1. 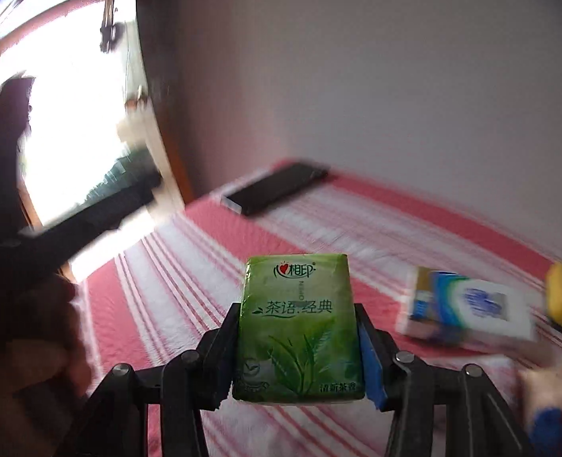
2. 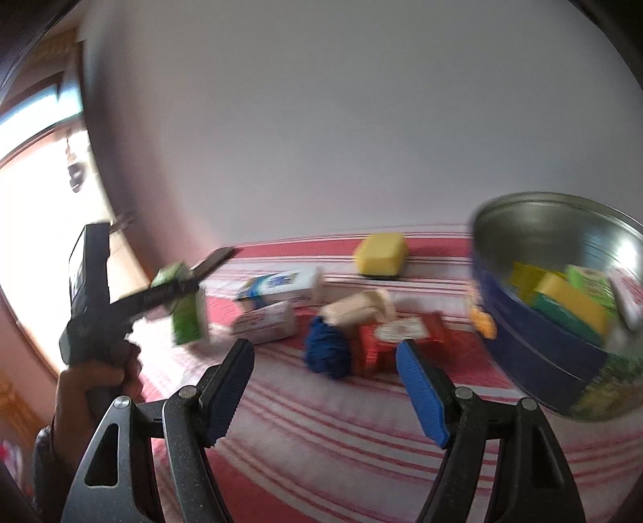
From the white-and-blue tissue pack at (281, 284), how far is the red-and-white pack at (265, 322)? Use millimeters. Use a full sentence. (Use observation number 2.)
The straight-line distance between the white-and-blue tissue pack at (281, 284) and the red-and-white pack at (265, 322) is 67 mm.
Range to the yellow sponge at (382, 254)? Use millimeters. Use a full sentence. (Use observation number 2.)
In camera coordinates, the yellow sponge at (382, 254) has a depth of 301 mm.
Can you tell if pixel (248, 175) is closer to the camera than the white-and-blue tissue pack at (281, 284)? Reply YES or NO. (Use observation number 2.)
NO
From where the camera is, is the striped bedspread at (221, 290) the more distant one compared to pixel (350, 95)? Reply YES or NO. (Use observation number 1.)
NO
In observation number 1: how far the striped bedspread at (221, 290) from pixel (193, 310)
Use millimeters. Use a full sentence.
The vector from the striped bedspread at (221, 290) to pixel (193, 310) has a length of 34 mm.
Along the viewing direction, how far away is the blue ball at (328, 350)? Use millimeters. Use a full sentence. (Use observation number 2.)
From the lens, the blue ball at (328, 350) is about 195 mm away.
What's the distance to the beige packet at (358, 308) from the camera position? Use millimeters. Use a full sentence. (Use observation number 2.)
The camera's distance to the beige packet at (358, 308) comes out to 229 mm.
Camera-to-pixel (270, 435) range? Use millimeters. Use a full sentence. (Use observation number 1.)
The distance between the lens and pixel (270, 435) is 114 mm.
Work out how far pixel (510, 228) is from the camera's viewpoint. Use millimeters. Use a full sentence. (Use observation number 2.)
The estimated depth of pixel (510, 228) from the camera is 226 mm.
